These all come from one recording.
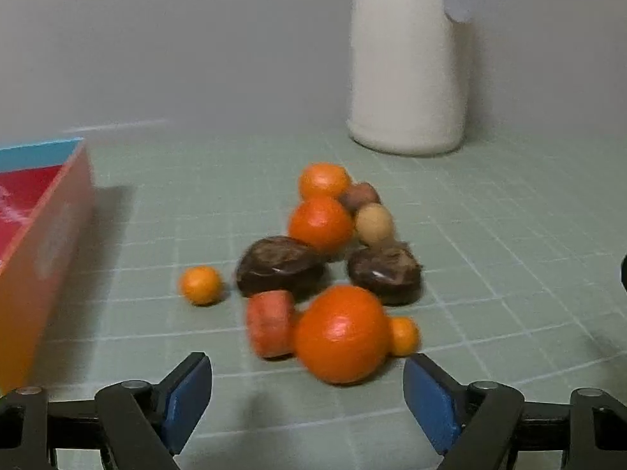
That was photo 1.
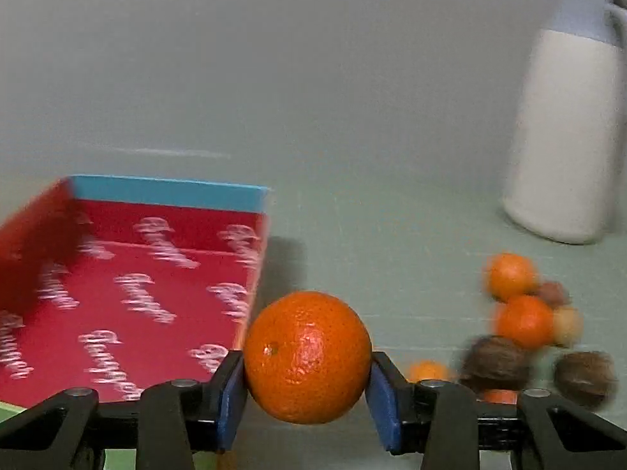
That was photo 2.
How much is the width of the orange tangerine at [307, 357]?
around 34 millimeters

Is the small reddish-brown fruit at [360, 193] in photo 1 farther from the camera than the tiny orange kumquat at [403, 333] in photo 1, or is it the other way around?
the small reddish-brown fruit

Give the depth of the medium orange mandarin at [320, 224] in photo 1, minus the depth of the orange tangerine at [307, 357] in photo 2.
158 millimeters

